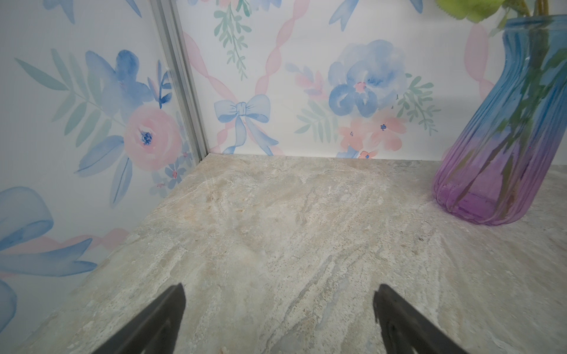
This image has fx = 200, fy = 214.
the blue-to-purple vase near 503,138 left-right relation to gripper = right
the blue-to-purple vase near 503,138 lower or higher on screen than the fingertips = higher
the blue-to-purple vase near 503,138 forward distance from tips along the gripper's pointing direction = 7 in
